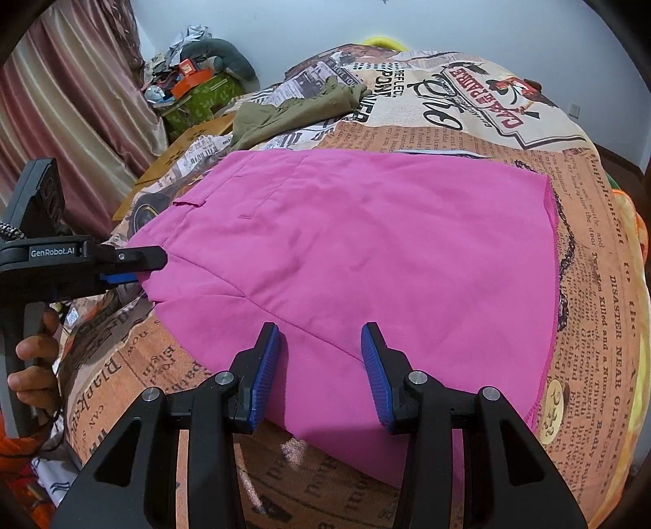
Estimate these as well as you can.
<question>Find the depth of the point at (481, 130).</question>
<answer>257 mm</answer>
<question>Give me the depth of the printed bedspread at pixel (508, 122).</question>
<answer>248 mm</answer>
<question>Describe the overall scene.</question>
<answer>A pink cloth is laid out on a bed covered with a newspaper-print bedspread, with an olive garment behind it. Black gripper jaws reach in from the bottom, and a hand holds another black gripper device on the left. A striped curtain and a green box piled with items are in the background.</answer>
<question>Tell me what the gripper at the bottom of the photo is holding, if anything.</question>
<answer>Nothing; its jaws are open.</answer>
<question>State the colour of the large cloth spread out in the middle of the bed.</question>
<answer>The large cloth is bright pink.</answer>
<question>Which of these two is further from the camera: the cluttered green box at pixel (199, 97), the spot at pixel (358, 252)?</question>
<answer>the cluttered green box</answer>
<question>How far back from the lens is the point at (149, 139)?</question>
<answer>1260 mm</answer>
